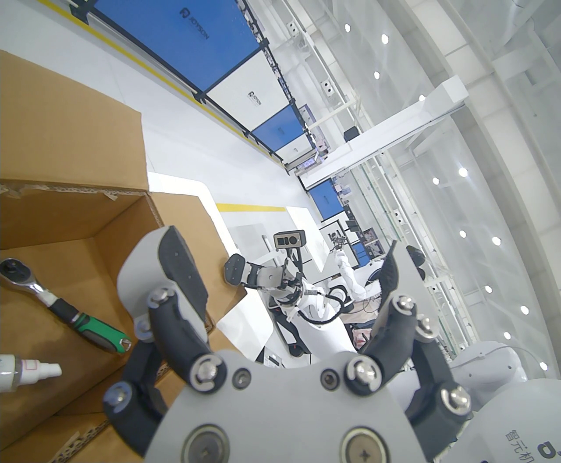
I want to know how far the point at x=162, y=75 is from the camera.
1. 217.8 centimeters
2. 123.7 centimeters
1
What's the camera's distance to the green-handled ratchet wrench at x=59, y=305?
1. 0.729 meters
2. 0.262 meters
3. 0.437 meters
2
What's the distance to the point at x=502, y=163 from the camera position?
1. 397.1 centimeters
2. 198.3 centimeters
1
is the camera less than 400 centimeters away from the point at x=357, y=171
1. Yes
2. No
2
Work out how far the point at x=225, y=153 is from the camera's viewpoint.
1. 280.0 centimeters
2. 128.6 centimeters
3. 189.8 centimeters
1
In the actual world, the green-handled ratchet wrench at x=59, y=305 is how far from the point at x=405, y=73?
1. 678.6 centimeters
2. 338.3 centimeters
1
